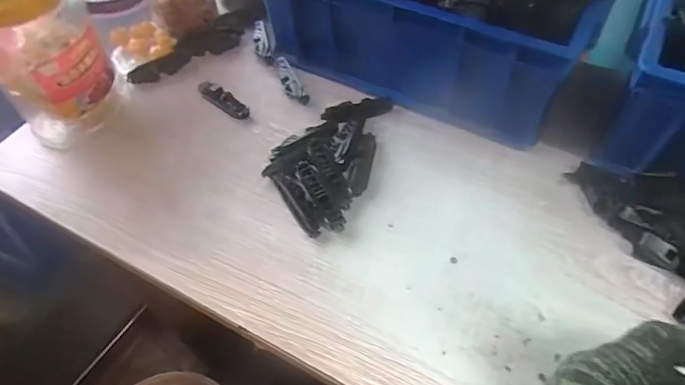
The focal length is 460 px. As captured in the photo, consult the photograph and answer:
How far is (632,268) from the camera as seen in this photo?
1.321 ft

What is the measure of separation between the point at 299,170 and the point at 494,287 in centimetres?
20.8

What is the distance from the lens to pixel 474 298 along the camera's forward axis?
391mm

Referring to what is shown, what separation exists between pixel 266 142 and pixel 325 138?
2.71 inches

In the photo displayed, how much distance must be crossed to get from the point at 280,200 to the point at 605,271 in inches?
11.79

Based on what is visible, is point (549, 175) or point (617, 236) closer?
point (617, 236)

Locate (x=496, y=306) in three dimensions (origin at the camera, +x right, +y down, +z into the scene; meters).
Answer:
(0.129, 0.096, 0.387)

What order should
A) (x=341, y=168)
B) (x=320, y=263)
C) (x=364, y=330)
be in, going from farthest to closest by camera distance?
(x=341, y=168), (x=320, y=263), (x=364, y=330)

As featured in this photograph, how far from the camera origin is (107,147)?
19.92 inches

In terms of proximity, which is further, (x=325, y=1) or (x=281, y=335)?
(x=325, y=1)

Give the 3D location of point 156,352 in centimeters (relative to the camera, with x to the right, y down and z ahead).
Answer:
(-43.7, 37.4, 108.6)

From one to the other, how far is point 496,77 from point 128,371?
1.021 metres

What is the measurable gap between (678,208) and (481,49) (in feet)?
0.730

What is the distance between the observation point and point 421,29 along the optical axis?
43.6 centimetres

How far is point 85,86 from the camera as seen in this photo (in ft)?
1.552

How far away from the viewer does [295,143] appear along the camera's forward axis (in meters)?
0.479

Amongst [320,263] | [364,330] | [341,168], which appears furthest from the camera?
[341,168]

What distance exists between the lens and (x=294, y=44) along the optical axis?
54.9cm

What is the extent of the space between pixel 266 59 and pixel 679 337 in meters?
0.495

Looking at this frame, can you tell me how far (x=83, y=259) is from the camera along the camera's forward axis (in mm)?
1247

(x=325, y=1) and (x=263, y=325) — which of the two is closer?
(x=263, y=325)

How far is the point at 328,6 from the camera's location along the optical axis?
467 mm

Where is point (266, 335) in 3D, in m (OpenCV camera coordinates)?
(-0.063, 0.119, 0.383)
